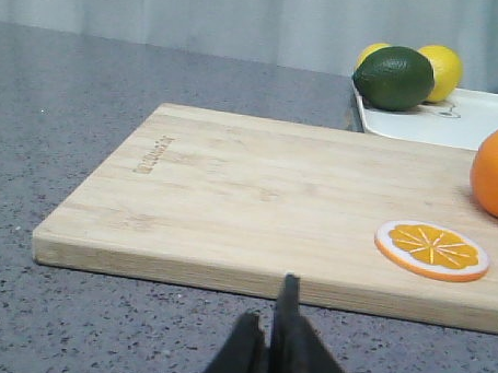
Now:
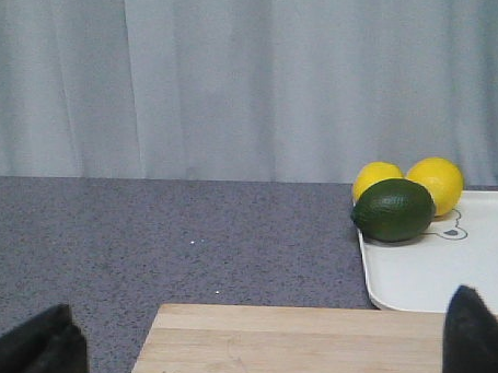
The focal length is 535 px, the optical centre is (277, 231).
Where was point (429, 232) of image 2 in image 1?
[424, 110]
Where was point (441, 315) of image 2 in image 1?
[434, 144]
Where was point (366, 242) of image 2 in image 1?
[364, 103]
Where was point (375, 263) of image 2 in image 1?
[372, 116]
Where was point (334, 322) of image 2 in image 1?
[331, 134]
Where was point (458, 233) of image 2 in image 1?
[451, 114]
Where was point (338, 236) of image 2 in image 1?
[337, 102]
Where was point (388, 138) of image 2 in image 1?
[392, 32]
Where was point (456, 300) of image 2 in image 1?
on the gripper
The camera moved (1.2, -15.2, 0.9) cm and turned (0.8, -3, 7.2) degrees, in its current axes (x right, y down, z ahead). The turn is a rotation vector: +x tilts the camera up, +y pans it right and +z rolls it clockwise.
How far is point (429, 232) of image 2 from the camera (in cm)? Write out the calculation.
Match in image 1: (424, 110)
Lens distortion: small
With the camera's turn undone = (424, 110) rotated by (-0.8, 3, -7.2) degrees = (438, 97)
Shift in y = 97 - 232 = -135 px
Pixels from centre = 97 - 231 = -134 px
Depth = (focal length * move down - pixels from centre * move ahead) / shift = (535 * (-15.2) - (-134) * 0.9) / (-135) = (-8132 - (-120.6)) / (-135) = -8011.4 / (-135) = 59.3 cm
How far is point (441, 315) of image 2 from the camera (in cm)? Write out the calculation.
Match in image 1: (434, 144)
Lens distortion: small
With the camera's turn undone = (434, 144) rotated by (-0.8, 3, -7.2) degrees = (452, 129)
Shift in y = 129 - 315 = -186 px
Pixels from centre = 129 - 231 = -102 px
Depth = (focal length * move down - pixels from centre * move ahead) / shift = (535 * (-15.2) - (-102) * 0.9) / (-186) = (-8132 - (-91.8)) / (-186) = -8040.2 / (-186) = 43.2 cm
